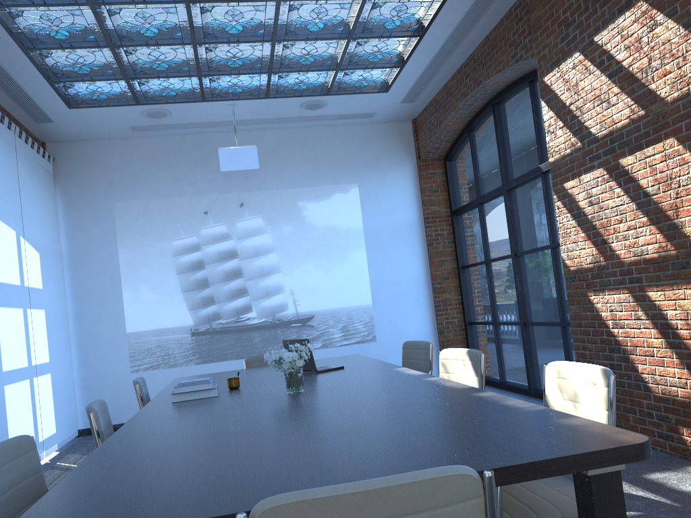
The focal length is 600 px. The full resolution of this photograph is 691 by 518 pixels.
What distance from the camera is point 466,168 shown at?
842cm

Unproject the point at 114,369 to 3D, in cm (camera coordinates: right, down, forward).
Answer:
(-314, 118, 812)

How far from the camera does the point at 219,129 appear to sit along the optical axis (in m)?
8.41

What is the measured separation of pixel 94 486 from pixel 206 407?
1.54 m

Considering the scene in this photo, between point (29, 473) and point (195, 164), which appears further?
point (195, 164)

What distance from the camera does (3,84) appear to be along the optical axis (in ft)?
20.2

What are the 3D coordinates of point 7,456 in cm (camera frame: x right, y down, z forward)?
(-130, 67, 230)

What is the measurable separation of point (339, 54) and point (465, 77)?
159 centimetres

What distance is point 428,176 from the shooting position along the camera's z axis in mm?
8954

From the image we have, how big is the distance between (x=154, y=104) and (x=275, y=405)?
17.2 ft

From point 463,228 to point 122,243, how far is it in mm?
4841

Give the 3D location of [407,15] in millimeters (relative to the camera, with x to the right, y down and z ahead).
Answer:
(594, -2570, 5752)

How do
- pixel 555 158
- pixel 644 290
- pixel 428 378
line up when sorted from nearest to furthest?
pixel 428 378, pixel 644 290, pixel 555 158

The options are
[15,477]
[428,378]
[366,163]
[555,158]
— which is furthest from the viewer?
[366,163]

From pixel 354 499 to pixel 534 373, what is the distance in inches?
248

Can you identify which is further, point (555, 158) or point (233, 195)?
point (233, 195)

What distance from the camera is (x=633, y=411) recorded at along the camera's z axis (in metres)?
4.56

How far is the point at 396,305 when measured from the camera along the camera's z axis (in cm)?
885

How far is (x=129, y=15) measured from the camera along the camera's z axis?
5.16 m

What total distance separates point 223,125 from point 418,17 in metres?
3.42

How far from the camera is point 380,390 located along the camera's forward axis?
3351mm

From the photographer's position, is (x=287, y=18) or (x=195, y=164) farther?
(x=195, y=164)

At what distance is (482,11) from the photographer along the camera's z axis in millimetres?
5803
